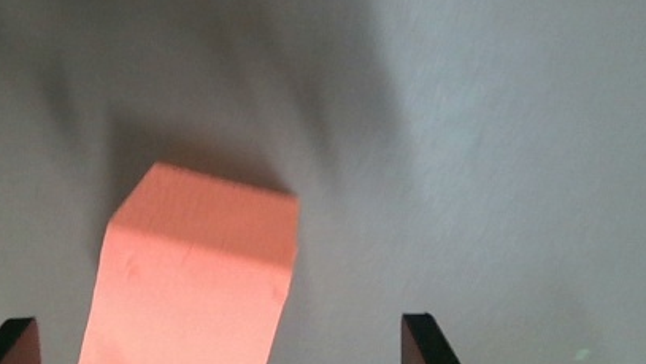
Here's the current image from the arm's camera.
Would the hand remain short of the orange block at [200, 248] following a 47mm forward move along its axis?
No.
